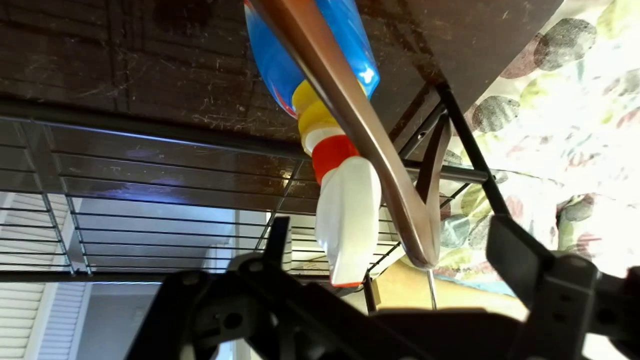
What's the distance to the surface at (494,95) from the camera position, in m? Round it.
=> 1.09
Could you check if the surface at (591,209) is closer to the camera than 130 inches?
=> yes
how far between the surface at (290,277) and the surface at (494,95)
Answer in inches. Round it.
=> 45
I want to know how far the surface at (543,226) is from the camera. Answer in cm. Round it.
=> 144
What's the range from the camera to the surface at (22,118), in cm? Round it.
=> 24
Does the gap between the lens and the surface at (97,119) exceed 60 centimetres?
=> no
